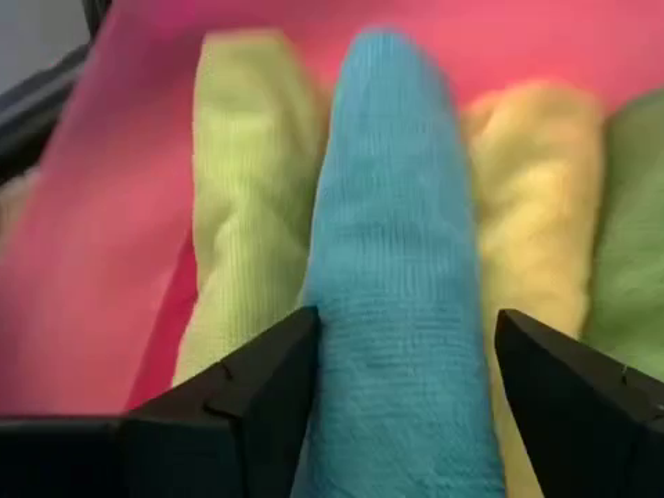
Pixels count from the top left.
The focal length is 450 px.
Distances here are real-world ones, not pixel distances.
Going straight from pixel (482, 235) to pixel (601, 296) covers 0.039 m.
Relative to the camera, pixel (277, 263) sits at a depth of 0.138 m.
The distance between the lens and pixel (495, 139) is 0.128 m.
